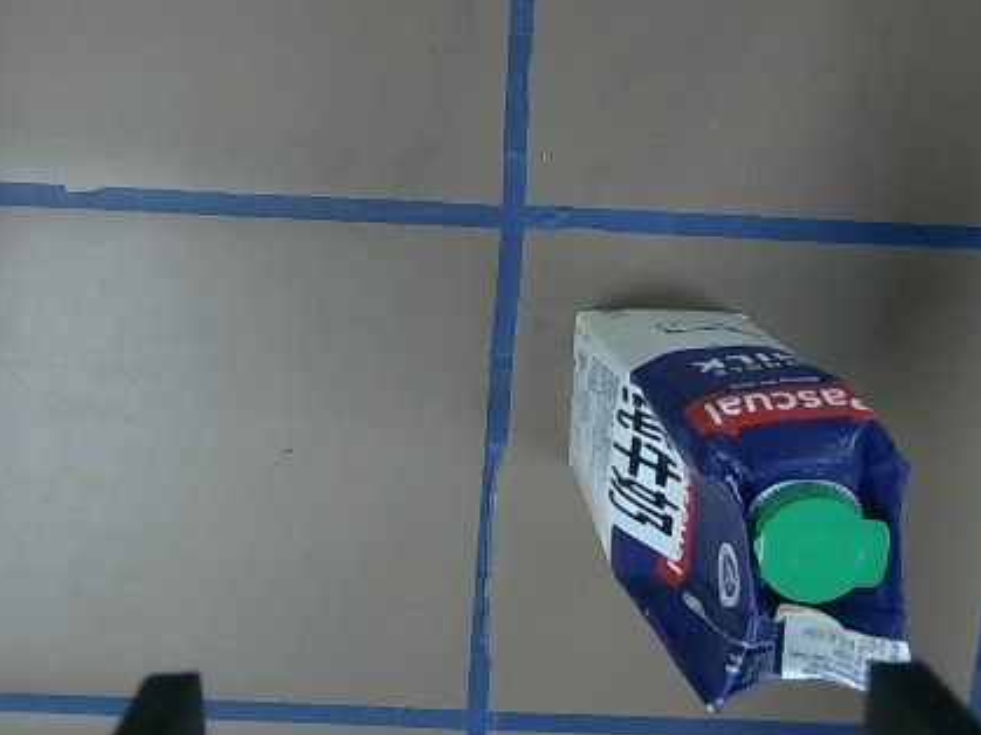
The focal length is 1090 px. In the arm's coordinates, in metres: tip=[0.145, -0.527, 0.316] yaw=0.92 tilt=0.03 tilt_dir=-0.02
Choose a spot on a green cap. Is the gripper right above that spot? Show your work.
Green cap: pixel (820, 548)
Spot straight below the gripper: (465, 333)
Error right in the picture ≈ 0.091 m
Error up in the picture ≈ -0.030 m
Picture right, in the arm's axes = (cos(yaw), sin(yaw)) = (cos(0.92), sin(0.92)) = (0.606, 0.796)
Picture up, in the arm's axes = (-sin(yaw), cos(yaw)) = (-0.796, 0.606)
Move = error right × picture right + error up × picture up = 0.091 × (0.606, 0.796) + (-0.030) × (-0.796, 0.606) = (0.079, 0.054) m
New position = tip + move = (0.145, -0.527) + (0.079, 0.054) = (0.224, -0.473) m
Distance to move = √(0.079² + 0.054²) = 0.096 m
Lined up (within 0.02 m)? 0.096 ≥ 0.02, so no
